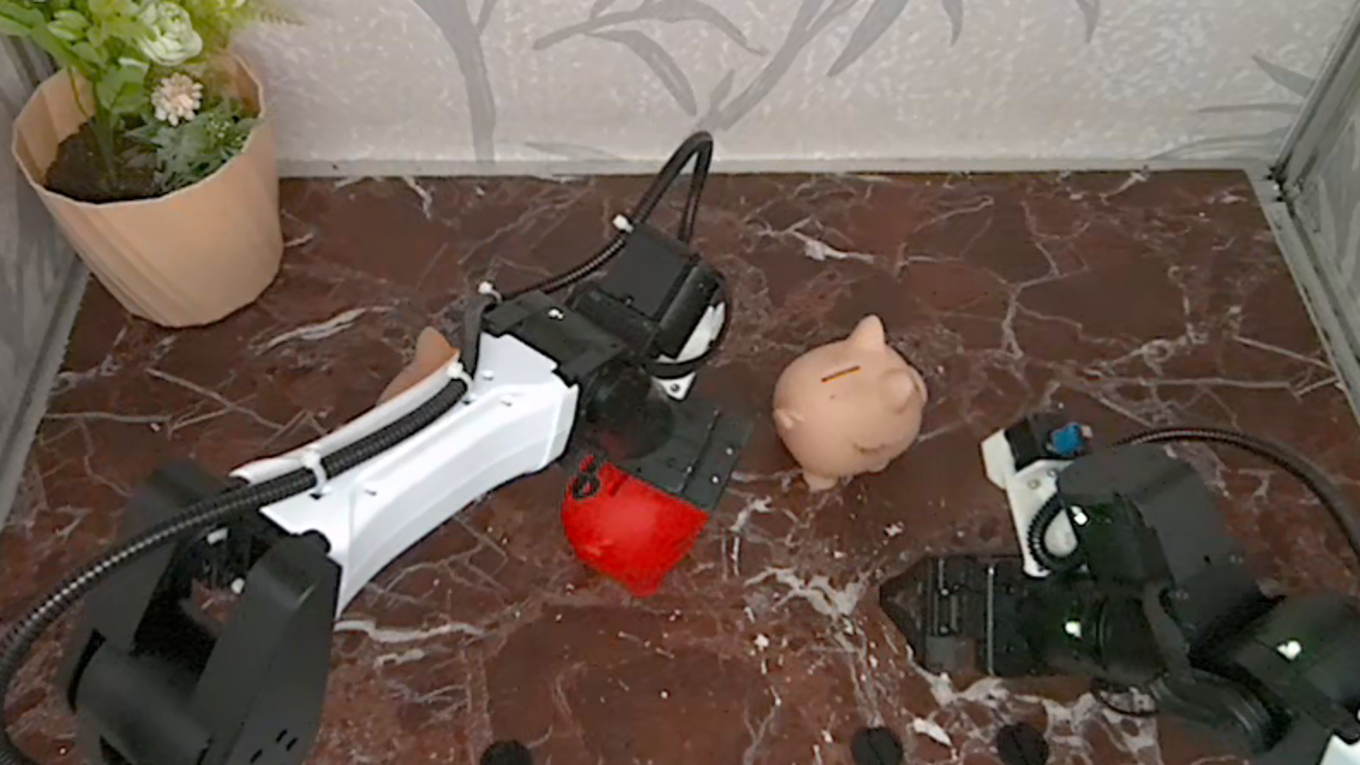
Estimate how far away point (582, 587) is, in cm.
95.7
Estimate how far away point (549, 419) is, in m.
0.626
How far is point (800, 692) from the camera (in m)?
0.904
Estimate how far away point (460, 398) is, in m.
0.596
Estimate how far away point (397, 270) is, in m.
1.155
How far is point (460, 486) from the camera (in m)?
0.592
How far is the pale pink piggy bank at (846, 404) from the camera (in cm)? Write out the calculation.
Edges: (783, 450), (909, 359)
Physical size ≈ 12.0 cm
Size in pixels = √((909 - 783)² + (450 - 359)²) = 155 px
Focal length ≈ 1260 px
Depth = focal length × physical size / size in pixels = 1260 × 12.0 / 155 = 97.5 cm
